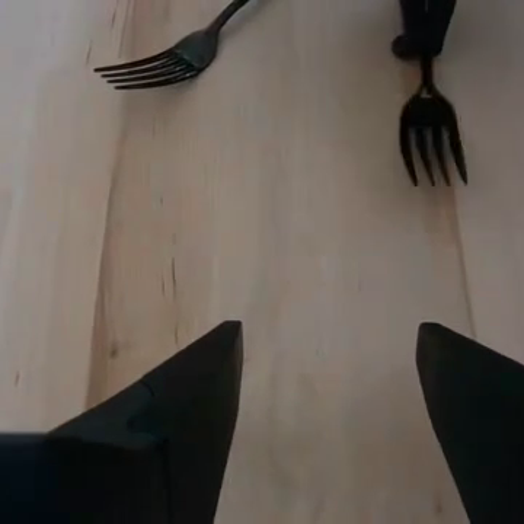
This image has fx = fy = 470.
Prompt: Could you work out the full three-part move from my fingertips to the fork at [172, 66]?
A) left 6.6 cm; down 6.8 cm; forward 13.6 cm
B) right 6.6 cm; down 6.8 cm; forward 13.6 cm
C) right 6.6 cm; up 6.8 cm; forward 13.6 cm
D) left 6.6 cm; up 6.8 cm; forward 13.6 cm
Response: D

